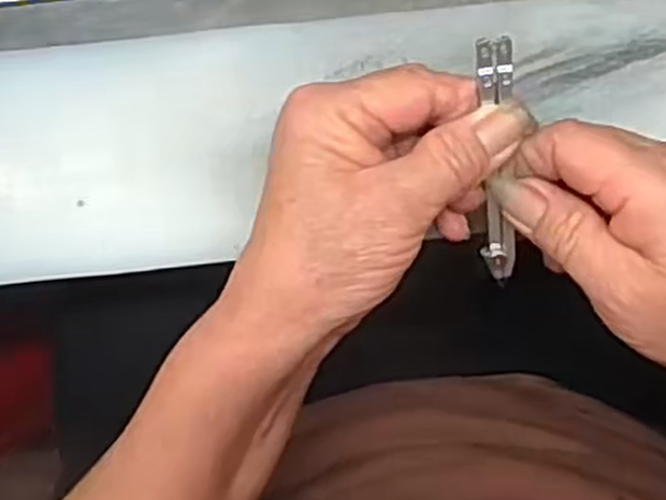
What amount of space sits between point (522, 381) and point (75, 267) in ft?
0.733

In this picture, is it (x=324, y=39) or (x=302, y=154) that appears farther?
(x=324, y=39)

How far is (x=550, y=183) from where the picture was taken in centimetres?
28.0

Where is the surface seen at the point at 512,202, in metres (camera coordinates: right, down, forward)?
(0.061, -0.016, 0.286)

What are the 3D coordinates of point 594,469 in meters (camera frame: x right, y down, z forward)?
(0.100, 0.083, 0.324)

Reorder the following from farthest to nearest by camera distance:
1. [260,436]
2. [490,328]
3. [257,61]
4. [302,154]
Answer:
[490,328] → [257,61] → [260,436] → [302,154]

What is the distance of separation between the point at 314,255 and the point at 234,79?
11.6cm

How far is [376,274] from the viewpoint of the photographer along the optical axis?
25.9 cm

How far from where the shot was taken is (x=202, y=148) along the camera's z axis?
0.343 meters

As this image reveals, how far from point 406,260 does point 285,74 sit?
0.385 ft

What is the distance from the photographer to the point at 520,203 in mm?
285

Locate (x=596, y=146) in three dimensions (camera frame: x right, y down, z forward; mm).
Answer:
(84, -33, 265)

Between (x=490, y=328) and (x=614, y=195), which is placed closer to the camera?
(x=614, y=195)

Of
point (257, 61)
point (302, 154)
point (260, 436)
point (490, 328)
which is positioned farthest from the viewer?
point (490, 328)

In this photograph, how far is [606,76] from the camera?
347 mm

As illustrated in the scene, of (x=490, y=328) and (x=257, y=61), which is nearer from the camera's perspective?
(x=257, y=61)

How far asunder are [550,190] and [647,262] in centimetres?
4.0

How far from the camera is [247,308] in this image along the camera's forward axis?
0.872 ft

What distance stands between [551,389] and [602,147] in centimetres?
19.7

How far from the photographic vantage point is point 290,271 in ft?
0.849

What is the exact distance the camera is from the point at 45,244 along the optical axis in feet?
1.134

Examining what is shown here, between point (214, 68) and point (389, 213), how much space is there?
0.413ft

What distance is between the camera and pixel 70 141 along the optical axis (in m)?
0.345
